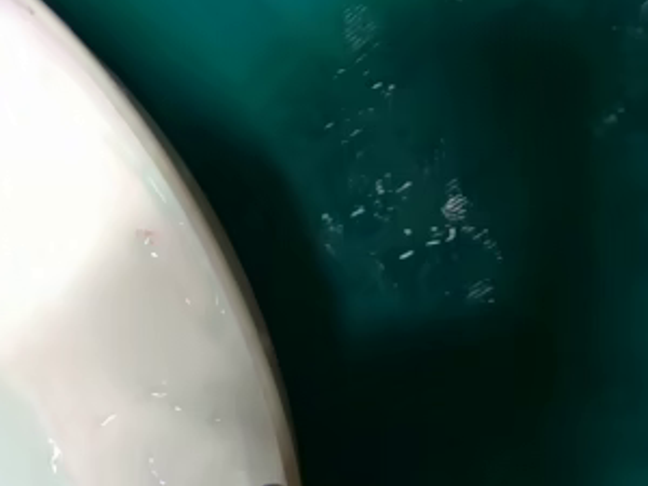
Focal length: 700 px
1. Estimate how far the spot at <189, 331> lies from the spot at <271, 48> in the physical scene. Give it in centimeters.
4.2
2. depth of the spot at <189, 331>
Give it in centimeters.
10.2
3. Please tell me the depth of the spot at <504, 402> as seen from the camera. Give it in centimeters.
9.4
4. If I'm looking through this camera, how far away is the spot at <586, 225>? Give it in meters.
0.087
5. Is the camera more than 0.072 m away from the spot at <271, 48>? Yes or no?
yes
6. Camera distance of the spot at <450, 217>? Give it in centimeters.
9.1
